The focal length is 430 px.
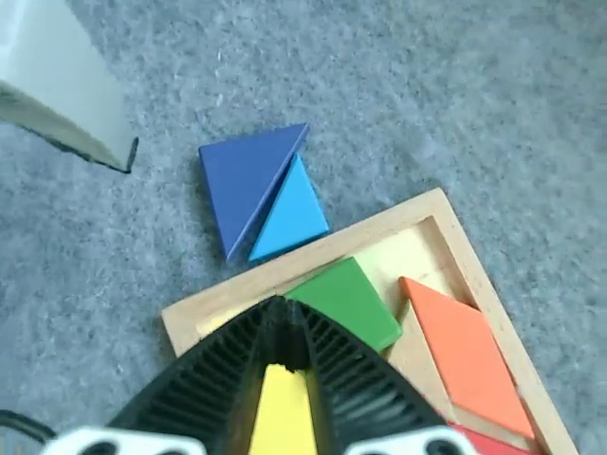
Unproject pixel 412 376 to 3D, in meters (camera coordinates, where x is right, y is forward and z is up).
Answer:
(0.036, 0.158, -0.055)

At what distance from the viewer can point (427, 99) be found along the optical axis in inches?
7.62

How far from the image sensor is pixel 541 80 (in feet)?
0.659

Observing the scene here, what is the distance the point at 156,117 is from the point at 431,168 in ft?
0.391

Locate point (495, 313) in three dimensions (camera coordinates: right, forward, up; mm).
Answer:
(70, 167, -33)

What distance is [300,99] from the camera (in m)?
0.188

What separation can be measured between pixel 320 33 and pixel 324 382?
160 millimetres

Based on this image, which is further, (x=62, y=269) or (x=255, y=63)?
(x=255, y=63)

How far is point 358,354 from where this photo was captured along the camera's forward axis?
0.098m

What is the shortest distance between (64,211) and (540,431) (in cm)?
20.0

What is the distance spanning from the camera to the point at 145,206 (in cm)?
17.2

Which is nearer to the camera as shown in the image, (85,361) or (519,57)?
(85,361)

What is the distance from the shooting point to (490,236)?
183 millimetres

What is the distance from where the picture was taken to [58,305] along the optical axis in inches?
6.31

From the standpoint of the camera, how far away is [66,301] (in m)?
0.161

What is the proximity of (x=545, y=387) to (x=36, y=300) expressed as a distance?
20.0cm

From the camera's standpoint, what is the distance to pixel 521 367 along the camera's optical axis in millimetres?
163

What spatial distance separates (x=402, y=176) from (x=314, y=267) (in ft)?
0.188

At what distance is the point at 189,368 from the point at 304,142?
116mm

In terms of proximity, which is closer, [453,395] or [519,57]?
[453,395]

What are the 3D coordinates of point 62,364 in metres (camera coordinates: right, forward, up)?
(-0.092, 0.156, -0.050)
